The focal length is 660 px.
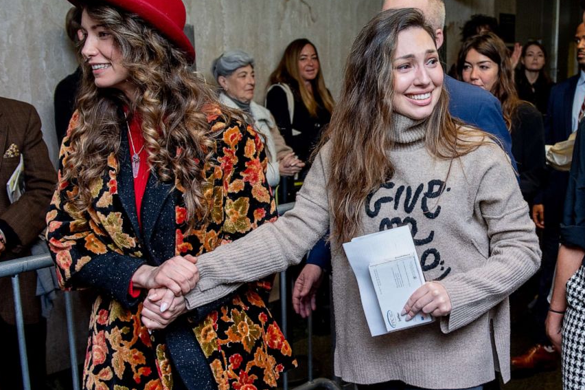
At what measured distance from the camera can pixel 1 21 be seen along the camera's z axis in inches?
156

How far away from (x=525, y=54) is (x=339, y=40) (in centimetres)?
222

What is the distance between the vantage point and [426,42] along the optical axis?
1927mm

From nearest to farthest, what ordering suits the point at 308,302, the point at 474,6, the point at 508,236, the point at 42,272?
1. the point at 508,236
2. the point at 308,302
3. the point at 42,272
4. the point at 474,6

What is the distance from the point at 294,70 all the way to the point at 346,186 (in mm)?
3629

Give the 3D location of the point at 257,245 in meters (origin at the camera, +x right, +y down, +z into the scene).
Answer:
(-0.10, 0.15, 1.98)

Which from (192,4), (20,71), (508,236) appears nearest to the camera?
(508,236)

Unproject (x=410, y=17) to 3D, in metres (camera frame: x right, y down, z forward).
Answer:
(0.34, -0.52, 1.91)

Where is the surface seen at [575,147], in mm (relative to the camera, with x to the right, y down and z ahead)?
(934, -156, 2161)

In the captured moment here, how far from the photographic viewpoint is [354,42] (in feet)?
6.60

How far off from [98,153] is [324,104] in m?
3.68

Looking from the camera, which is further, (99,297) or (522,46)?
(522,46)

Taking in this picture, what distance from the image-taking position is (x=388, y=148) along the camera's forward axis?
195cm

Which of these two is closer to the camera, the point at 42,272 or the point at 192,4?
the point at 42,272

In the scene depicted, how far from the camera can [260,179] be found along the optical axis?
2050 millimetres

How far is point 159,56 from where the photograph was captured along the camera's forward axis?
196 centimetres

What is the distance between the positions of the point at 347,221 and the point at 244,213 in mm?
316

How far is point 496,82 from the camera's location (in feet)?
13.0

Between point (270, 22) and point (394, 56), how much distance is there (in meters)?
3.94

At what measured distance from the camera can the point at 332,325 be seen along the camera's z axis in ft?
10.2

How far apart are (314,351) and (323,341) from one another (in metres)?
0.24

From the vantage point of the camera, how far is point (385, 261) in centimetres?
183

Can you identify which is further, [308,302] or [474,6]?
[474,6]
